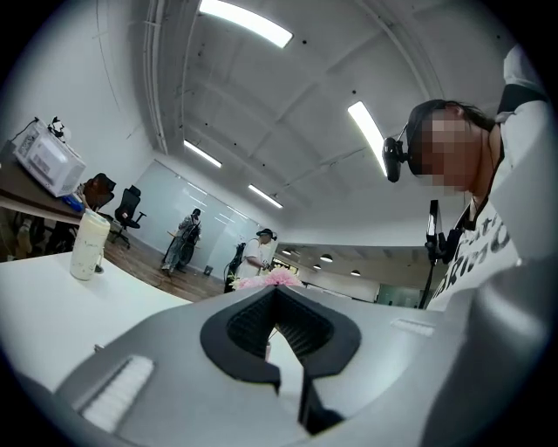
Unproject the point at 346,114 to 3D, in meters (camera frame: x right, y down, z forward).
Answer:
(1.213, -1.896, 1.772)

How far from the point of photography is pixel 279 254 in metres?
5.723

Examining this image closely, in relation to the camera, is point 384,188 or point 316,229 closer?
point 384,188

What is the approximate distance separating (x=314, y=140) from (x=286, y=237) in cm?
365.5

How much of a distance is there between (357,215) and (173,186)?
5.470 m

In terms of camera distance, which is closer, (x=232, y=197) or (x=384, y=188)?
(x=384, y=188)

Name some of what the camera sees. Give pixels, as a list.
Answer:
- flowers (272, 279)

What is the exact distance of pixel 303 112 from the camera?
2.046m

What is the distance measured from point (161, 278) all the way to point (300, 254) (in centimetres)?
505.1

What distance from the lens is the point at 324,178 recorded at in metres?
3.398

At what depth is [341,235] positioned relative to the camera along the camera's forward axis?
11.142ft

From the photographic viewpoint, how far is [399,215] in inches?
89.50

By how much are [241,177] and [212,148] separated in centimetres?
148.8

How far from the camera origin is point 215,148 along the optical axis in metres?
3.649

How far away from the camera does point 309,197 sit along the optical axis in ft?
14.760

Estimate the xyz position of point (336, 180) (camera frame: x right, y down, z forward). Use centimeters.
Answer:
(158.7, -114.9, 330.5)

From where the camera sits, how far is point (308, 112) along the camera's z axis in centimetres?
201.6

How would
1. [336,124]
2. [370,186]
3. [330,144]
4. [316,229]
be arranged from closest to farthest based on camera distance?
[336,124]
[330,144]
[370,186]
[316,229]
